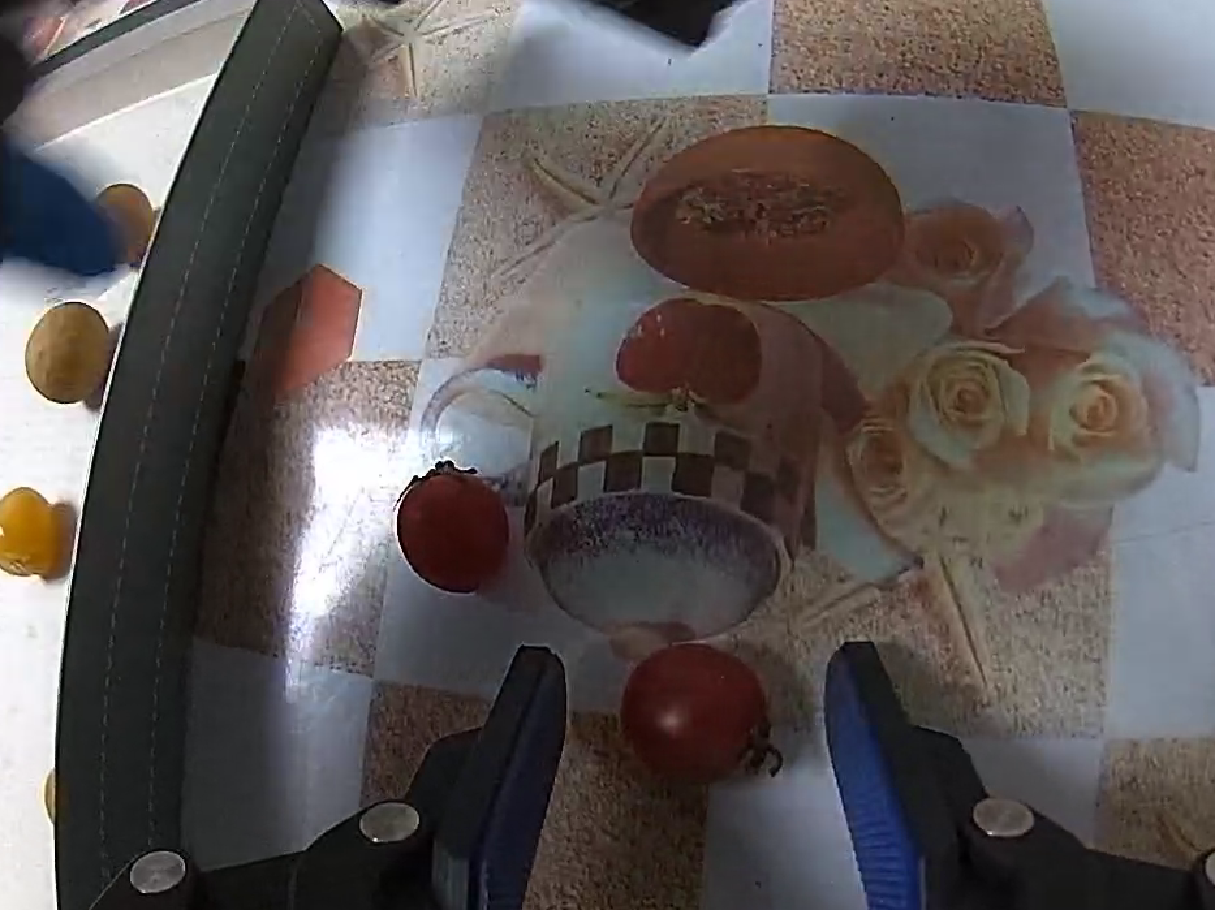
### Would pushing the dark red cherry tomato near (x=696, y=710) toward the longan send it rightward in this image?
No.

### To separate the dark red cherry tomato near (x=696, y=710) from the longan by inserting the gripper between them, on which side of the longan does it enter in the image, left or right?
Right.

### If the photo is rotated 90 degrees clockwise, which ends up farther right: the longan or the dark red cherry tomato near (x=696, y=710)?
The longan.

